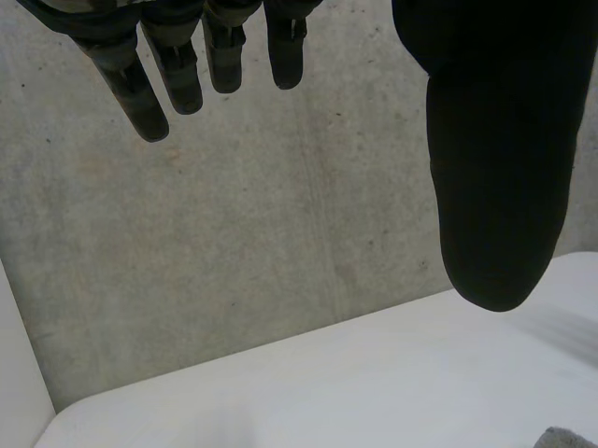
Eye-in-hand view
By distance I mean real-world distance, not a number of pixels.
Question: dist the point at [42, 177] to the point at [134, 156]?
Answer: 15.5 centimeters.

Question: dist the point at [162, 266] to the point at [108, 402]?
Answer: 25.9 centimeters.

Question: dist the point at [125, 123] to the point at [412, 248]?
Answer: 62.2 centimeters.

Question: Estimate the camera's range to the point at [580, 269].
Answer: 79.8 centimeters.

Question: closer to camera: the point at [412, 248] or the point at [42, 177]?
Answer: The point at [42, 177].

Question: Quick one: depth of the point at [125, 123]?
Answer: 64.4 centimeters.

